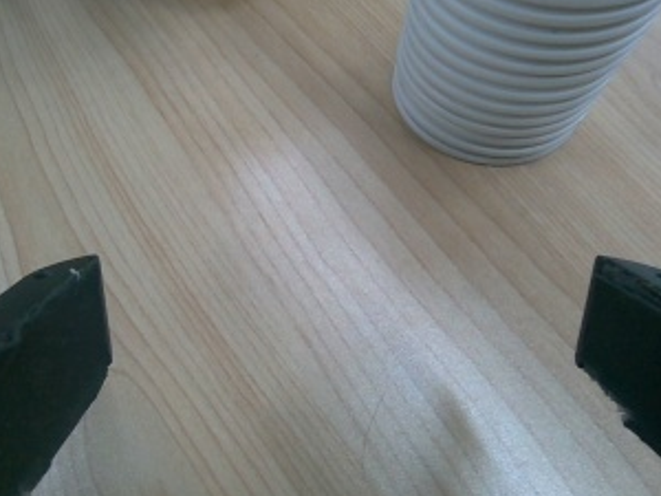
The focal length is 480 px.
Prompt: How far apart are the point at x=556, y=455 and the point at x=199, y=320 in real space, point to point?
A. 11 cm B. 6 cm
Response: A

Prompt: Along the viewing direction, how far away is the point at x=225, y=272?
A. 7 cm B. 10 cm C. 15 cm D. 23 cm
Response: C

Prompt: From the camera, how far is the point at x=210, y=157?
A. 9 cm B. 36 cm C. 18 cm
Response: C

Prompt: The point at x=199, y=320 — depth?
A. 21 cm B. 15 cm C. 10 cm
Response: B

Prompt: Quick one: the point at x=589, y=54 or the point at x=454, y=111, which is farther out from the camera?
A. the point at x=589, y=54 B. the point at x=454, y=111
Response: B

Prompt: The point at x=556, y=455 is how far from the camera?
A. 9 cm B. 13 cm
Response: B

Prompt: So how far is the point at x=644, y=146 from the point at x=225, y=272?
A. 6 cm B. 16 cm C. 3 cm D. 9 cm
Response: B

Prompt: Tell me the distance from the viewpoint to the point at x=644, y=146.
A. 4 cm B. 9 cm C. 18 cm
Response: C

